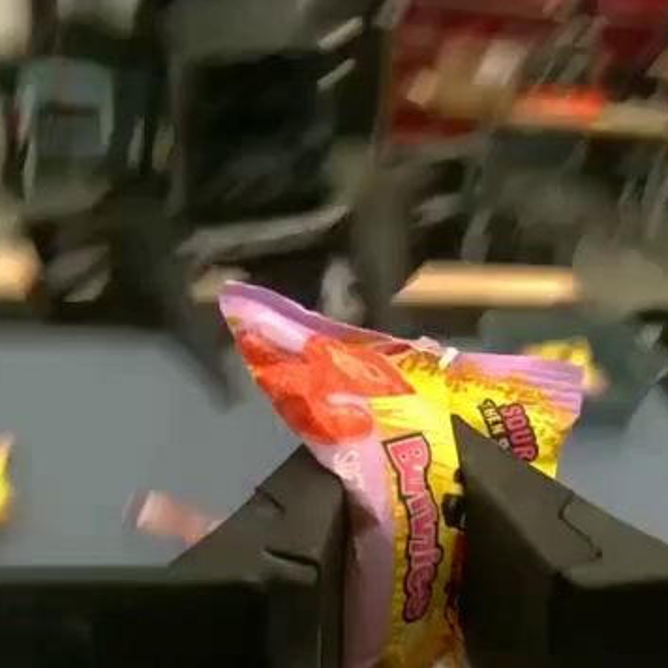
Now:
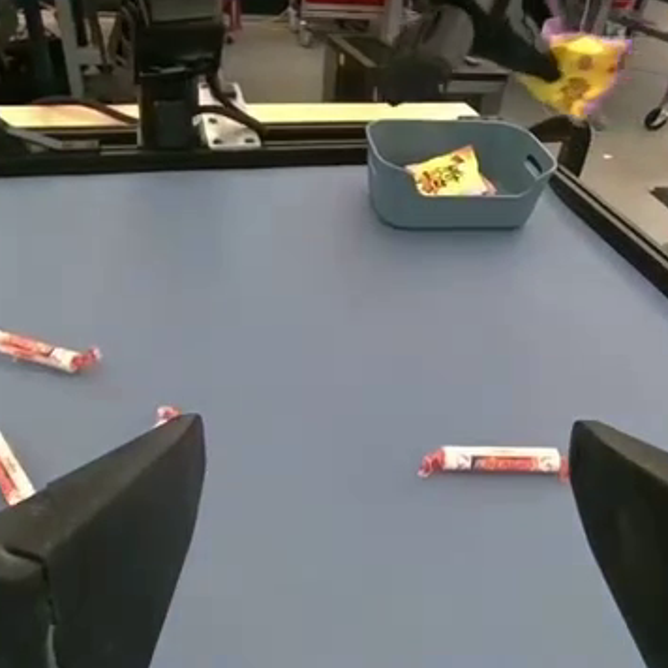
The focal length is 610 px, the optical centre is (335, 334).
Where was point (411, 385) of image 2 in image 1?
hidden
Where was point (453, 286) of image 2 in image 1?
[568, 482]
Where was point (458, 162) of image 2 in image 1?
[572, 351]
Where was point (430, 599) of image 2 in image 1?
out of view
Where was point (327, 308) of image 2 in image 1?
hidden
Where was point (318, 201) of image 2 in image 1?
hidden
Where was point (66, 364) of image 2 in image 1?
hidden
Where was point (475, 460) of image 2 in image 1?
out of view
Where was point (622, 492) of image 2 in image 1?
on the gripper
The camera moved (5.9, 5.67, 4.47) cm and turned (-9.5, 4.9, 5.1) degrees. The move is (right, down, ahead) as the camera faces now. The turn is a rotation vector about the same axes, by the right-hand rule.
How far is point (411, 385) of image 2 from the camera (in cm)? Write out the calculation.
Same point in image 1: hidden, so can't triangulate
Depth ≈ 36.8 cm
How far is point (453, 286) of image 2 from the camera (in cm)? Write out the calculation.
Same point in image 1: (568, 482)
Lens distortion: small
Without the rotation = (568, 482) rotated by (9.5, -4.9, -5.1) degrees = (513, 358)
Parallax in y = 358 − 286 = 72 px
Pixels from centre = 358 − 334 = 24 px
Depth = (focal length × move down − pixels from centre × move ahead) / parallax = (610 × 5.67 − 24 × 4.47) / 72 = (3458.7 − 107.28) / 72 = 3351.42 / 72 = 46.5 cm
